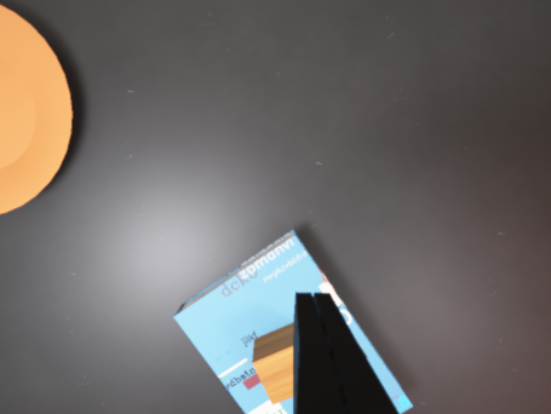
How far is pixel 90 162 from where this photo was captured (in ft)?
1.027

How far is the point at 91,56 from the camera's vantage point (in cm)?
30.3

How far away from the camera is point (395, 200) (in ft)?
1.055

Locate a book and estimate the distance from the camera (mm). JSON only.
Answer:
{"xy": [258, 315], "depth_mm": 302}

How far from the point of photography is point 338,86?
0.310 metres

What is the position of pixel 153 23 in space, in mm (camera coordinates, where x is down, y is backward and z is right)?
(-158, -301, -106)

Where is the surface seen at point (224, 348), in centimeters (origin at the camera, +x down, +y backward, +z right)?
(12.3, -30.5, -4.5)

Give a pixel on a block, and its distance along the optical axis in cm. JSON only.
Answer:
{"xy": [275, 362], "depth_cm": 26.7}

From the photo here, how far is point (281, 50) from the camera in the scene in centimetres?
30.5

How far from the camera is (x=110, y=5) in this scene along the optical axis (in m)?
0.299

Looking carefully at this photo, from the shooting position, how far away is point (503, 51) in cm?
30.9

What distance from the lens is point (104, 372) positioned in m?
0.335

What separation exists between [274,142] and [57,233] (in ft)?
0.712
